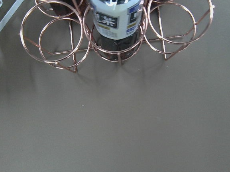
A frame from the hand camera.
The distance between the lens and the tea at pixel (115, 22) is 23.0 cm.
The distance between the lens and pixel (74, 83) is 38.5 cm.
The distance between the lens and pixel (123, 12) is 21.2 cm.
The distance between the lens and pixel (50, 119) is 38.3 cm.
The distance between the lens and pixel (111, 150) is 37.5 cm.
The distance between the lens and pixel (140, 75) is 38.0 cm.
